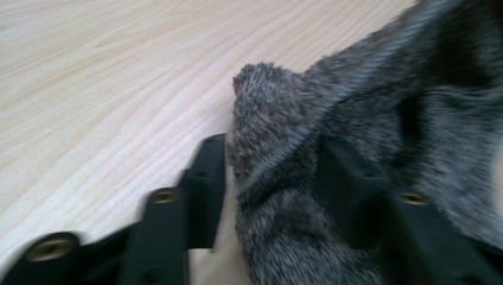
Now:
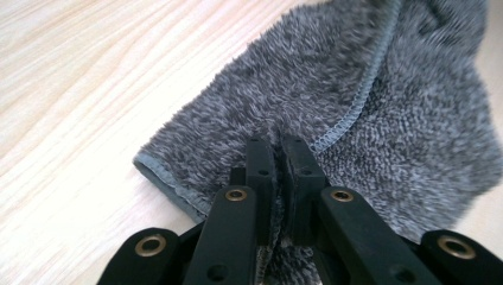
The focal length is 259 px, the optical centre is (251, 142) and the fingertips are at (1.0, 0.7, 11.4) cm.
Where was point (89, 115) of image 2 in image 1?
[84, 187]
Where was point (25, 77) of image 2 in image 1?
[15, 140]
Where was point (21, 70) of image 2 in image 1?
[11, 132]
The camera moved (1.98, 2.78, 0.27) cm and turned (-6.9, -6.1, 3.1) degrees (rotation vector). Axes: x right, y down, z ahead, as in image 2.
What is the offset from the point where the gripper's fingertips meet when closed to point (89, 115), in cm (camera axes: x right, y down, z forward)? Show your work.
Match in image 1: (84, 187)
Lens distortion: small
With the camera's turn undone = (84, 187) rotated by (6.9, 6.1, -3.1) degrees = (124, 161)
Shift in y = 161 - 115 = 46 px
Pixels from centre = 161 - 142 = 19 px
Depth = (focal length * move down - pixels from centre * move ahead) / shift = (259 * 2.78 - 19 * 0.27) / 46 = (720.02 - 5.13) / 46 = 714.89 / 46 = 15.5 cm
Right of the camera = (x - centre x) * depth / focal length = (89 - 251) * 15.5 / 259 = -9.7 cm
Down from the camera = (y - centre y) * depth / focal length = (115 - 142) * 15.5 / 259 = -1.6 cm
Offset = (right, down, depth) - fingertips = (-9.7, -1.6, 15.5) - (1.0, 0.7, 11.4) = (-10.7, -2.3, 4.1) cm
Between the fingers? no
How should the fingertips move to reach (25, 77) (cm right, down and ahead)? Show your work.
Match in image 1: (15, 140)
Lens distortion: small
With the camera's turn undone = (15, 140) rotated by (6.9, 6.1, -3.1) degrees = (60, 121)
Shift in y = 121 - 77 = 44 px
Pixels from centre = 121 - 142 = -21 px
Depth = (focal length * move down - pixels from centre * move ahead) / shift = (259 * 2.78 - (-21) * 0.27) / 44 = (720.02 - (-5.67)) / 44 = 725.69 / 44 = 16.5 cm
Right of the camera: about -14.6 cm
Down from the camera: about -4.2 cm
Offset = (right, down, depth) - fingertips = (-14.6, -4.2, 16.5) - (1.0, 0.7, 11.4) = (-15.6, -4.9, 5.1) cm
Between the fingers? no
